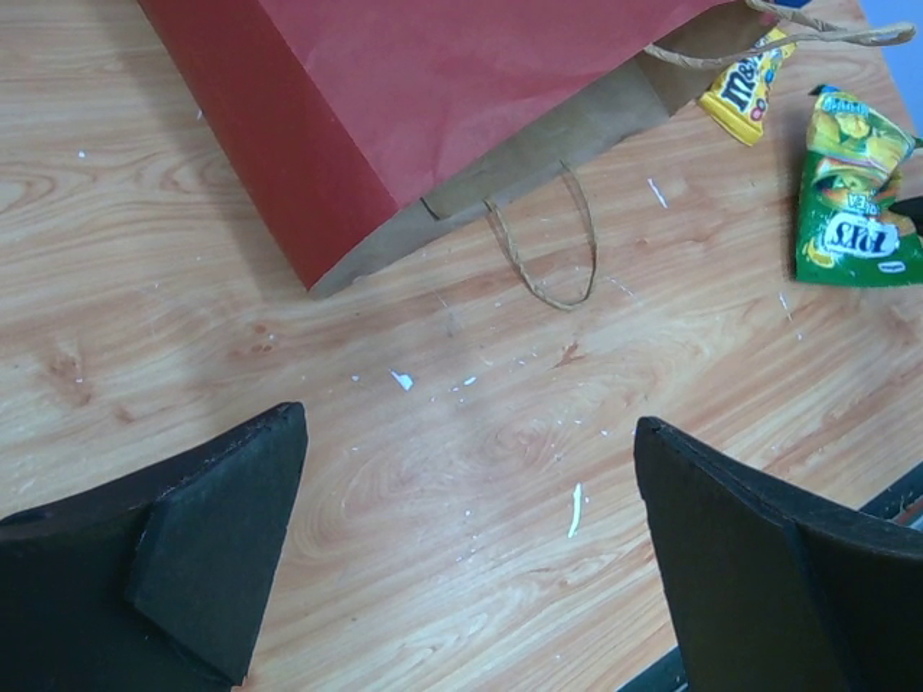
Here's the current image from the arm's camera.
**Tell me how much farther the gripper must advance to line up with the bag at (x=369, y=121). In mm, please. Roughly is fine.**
About 129 mm

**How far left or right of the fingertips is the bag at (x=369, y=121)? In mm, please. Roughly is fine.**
Left by 42 mm

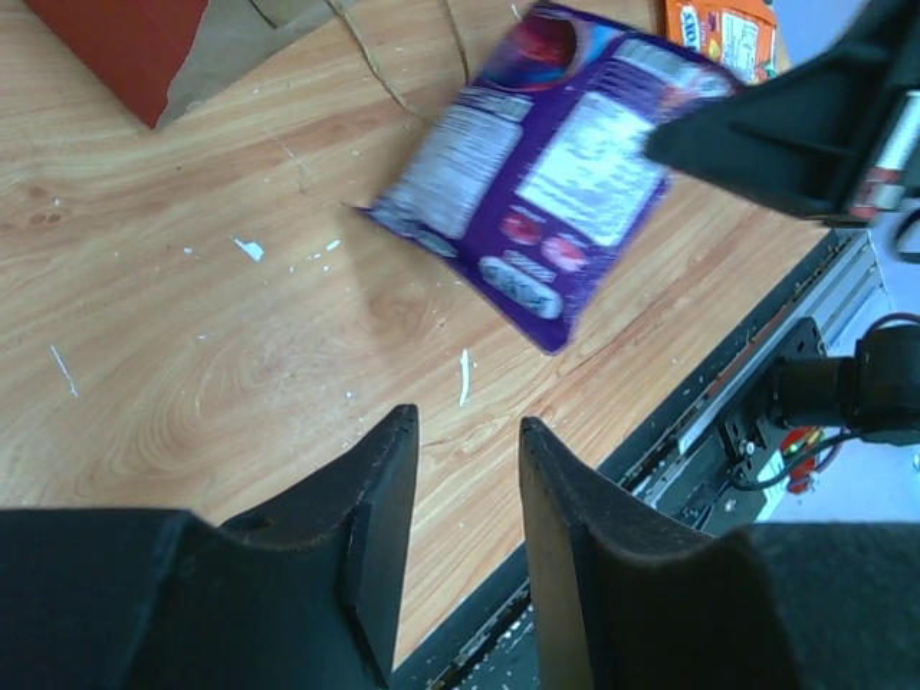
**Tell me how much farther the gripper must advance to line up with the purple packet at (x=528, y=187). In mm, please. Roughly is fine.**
About 148 mm

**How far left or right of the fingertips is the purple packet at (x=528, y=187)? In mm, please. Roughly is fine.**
Right by 25 mm

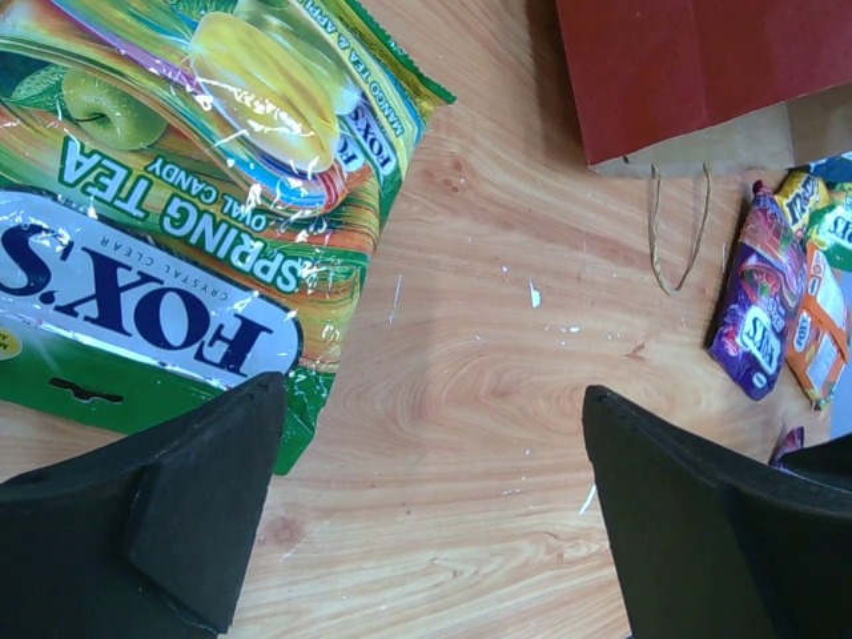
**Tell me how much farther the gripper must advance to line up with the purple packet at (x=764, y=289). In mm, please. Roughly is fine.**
About 228 mm

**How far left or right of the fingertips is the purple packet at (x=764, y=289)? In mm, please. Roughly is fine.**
Right by 276 mm

